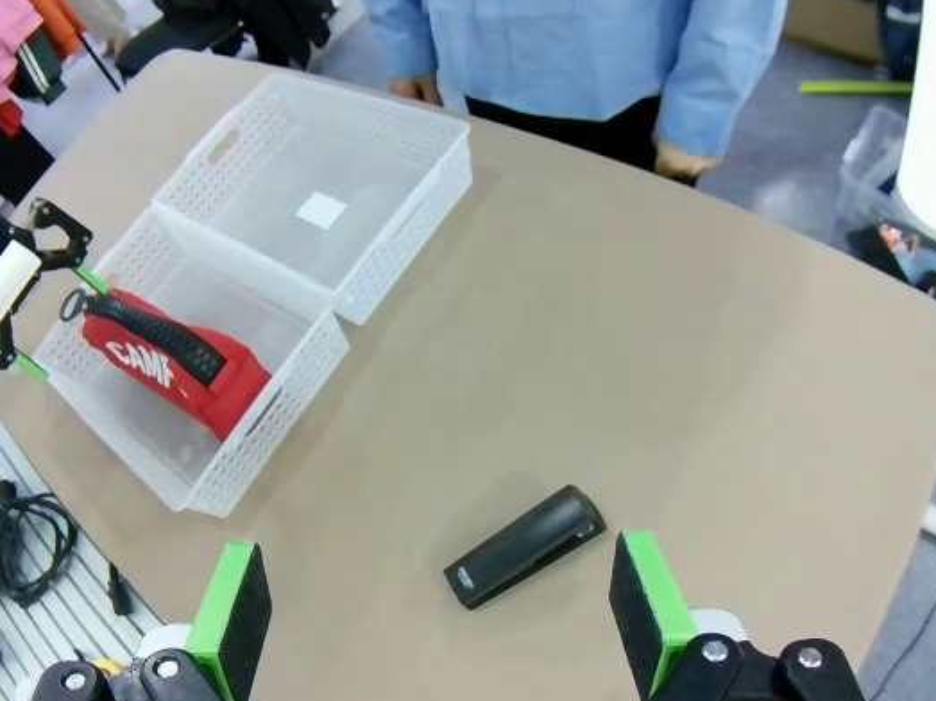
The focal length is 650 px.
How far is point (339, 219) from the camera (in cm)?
66.2
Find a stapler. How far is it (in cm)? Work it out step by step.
Location: (525, 546)
Endpoints: (453, 592), (593, 503)
Size in the image = √((593 − 453)² + (592 − 503)²) = 166 px
Real size ≈ 11.6 cm
Depth = focal length × real size ÷ size in the image = 650 × 11.6 ÷ 166 = 45.4 cm
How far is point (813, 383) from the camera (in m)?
0.47
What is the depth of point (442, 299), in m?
0.59
